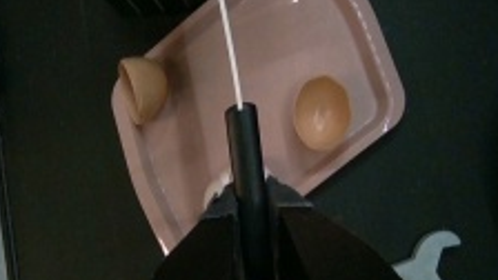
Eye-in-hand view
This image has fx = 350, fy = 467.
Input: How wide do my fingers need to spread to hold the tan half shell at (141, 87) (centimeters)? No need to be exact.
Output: 4cm
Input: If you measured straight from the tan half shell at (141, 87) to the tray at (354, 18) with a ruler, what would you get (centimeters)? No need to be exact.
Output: 18cm
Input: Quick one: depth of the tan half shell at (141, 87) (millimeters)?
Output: 275mm
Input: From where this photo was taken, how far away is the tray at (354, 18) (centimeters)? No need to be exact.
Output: 28cm
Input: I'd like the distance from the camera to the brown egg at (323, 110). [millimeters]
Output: 258mm
